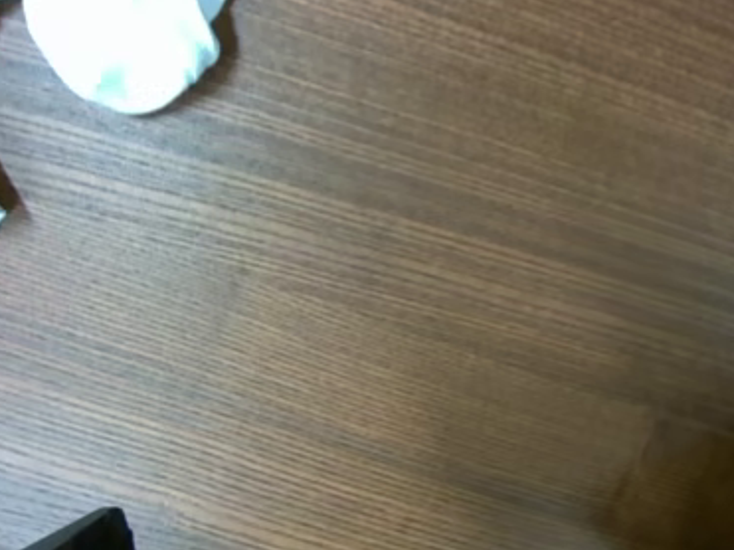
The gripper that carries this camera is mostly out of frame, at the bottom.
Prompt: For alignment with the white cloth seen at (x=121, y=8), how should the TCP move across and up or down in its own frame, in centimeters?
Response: 10.1 to the left, 7.0 up

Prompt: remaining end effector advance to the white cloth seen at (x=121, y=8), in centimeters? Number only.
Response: 14.6

